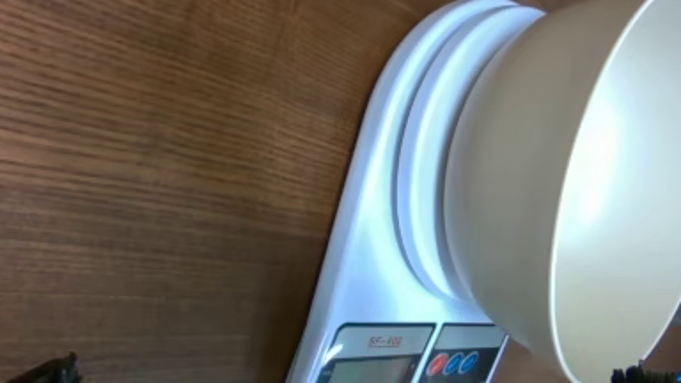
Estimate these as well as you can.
does pixel <242, 217> sit further than 0.5 metres away from the lens
(Y/N) Answer: N
Estimate how far from the lens pixel <195, 199> is. Answer: approx. 0.209 metres
Is pixel <424, 364> more distant from the camera than 0.2 metres? (Y/N) Answer: Y
